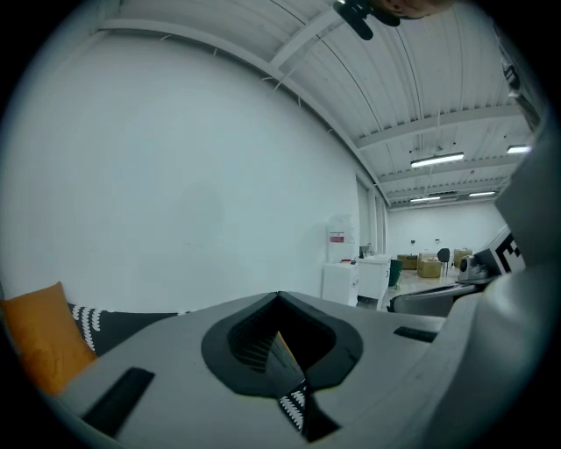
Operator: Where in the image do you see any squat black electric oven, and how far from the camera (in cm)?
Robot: can't see any squat black electric oven
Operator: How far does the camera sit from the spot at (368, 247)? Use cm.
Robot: 224 cm
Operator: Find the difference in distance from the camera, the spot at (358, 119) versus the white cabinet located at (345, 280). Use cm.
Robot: 45 cm
